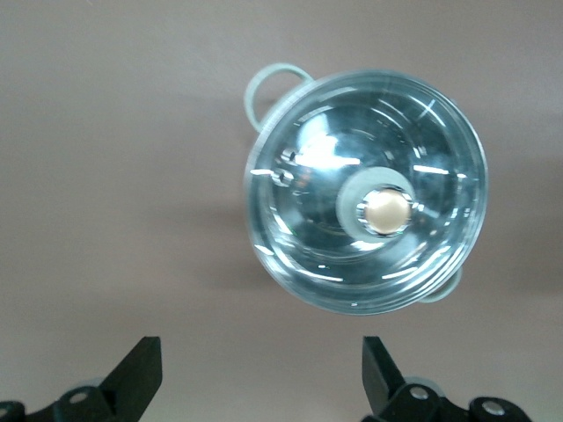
> Which direction of camera yaw, left or right, would bring the beige knob closer to the middle of the image?
Options: right | left
right
> If this image were projected onto a thin screen and watched from in front of the screen, would the beige knob appear to the right or left of the pale loop handle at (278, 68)?
Options: right | left
right
